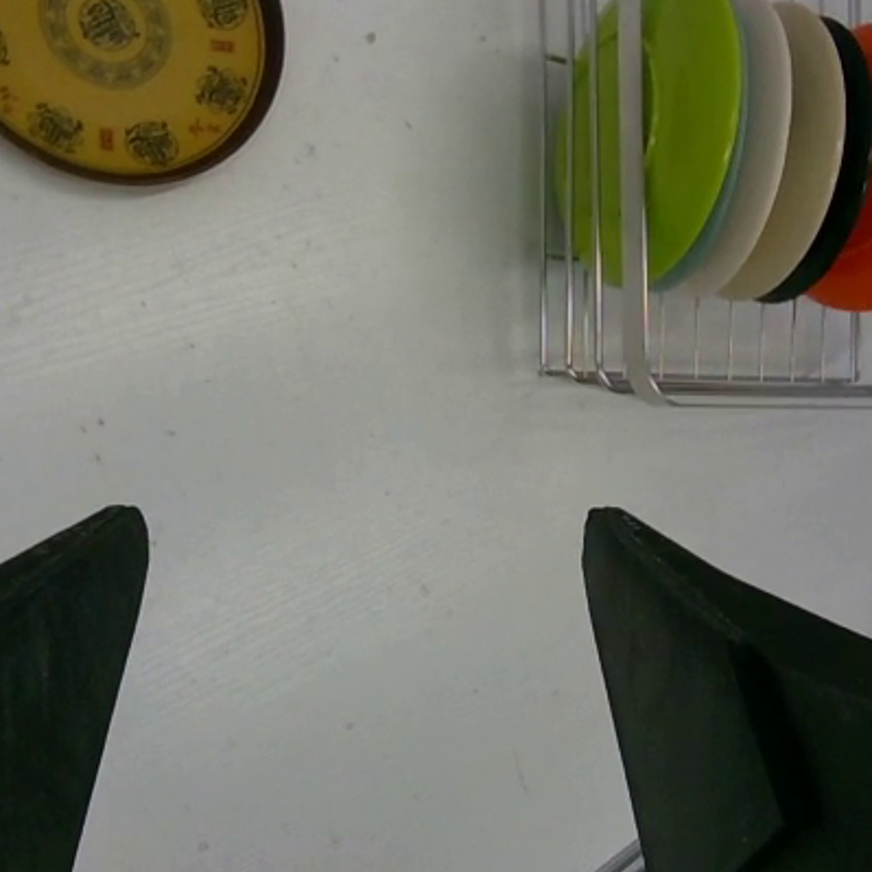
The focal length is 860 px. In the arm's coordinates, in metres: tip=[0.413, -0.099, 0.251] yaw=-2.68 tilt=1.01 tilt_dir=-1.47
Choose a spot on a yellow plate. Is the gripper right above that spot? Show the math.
Yellow plate: pixel (105, 25)
Spot straight below the gripper: (100, 486)
Gap right in the picture ≈ -0.002 m
Gap up in the picture ≈ 0.198 m
Picture right, in the arm's axes = (cos(yaw), sin(yaw)) = (cos(-2.68), sin(-2.68)) = (-0.895, -0.445)
Picture up, in the arm's axes = (-sin(yaw), cos(yaw)) = (0.445, -0.895)
Move = gap right × picture right + gap up × picture up = -0.002 × (-0.895, -0.445) + 0.198 × (0.445, -0.895) = (0.090, -0.176) m
Goal = tip + move = (0.413, -0.099) + (0.090, -0.176) = (0.503, -0.275) m
Length of the move = √(0.090² + (-0.176)²) = 0.198 m
Lined up (within 0.02 m)? 0.198 ≥ 0.02, so no
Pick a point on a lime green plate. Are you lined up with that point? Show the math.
Lime green plate: pixel (691, 46)
Spot straight below the gripper: (100, 486)
Gap right in the picture ≈ 0.215 m
Gap up in the picture ≈ 0.185 m
Picture right, in the arm's axes = (cos(yaw), sin(yaw)) = (cos(-2.68), sin(-2.68)) = (-0.895, -0.445)
Picture up, in the arm's axes = (-sin(yaw), cos(yaw)) = (0.445, -0.895)
Move = gap right × picture right + gap up × picture up = 0.215 × (-0.895, -0.445) + 0.185 × (0.445, -0.895) = (-0.110, -0.261) m
Goal = tip + move = (0.413, -0.099) + (-0.110, -0.261) = (0.303, -0.360) m
Length of the move = √((-0.110)² + (-0.261)²) = 0.283 m
Lined up (within 0.02 m)? 0.283 ≥ 0.02, so no
